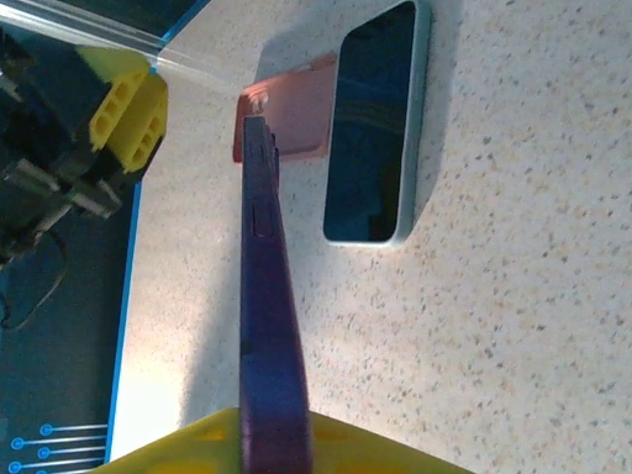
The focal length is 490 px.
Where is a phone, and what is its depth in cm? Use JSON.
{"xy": [382, 62], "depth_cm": 30.1}
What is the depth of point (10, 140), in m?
0.262
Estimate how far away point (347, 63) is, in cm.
33.0
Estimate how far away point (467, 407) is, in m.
0.236
